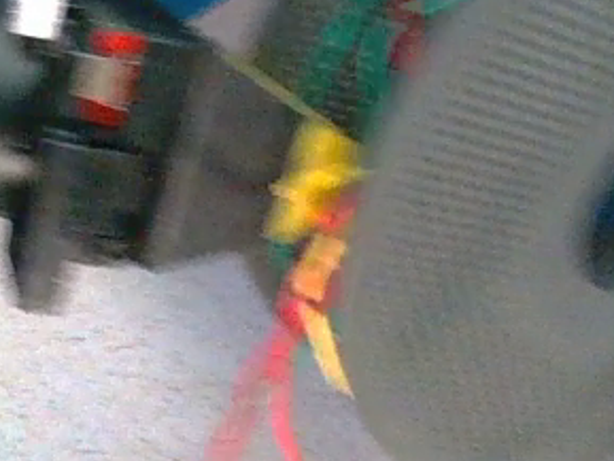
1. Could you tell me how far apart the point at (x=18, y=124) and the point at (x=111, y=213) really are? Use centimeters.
3.0 centimeters
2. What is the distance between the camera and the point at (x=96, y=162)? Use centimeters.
17.4 centimeters
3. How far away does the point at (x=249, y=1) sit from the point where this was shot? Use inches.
26.9 inches
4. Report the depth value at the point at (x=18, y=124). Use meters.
0.183 meters
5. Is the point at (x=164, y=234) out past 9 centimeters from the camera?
yes
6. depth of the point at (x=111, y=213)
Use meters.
0.182 meters
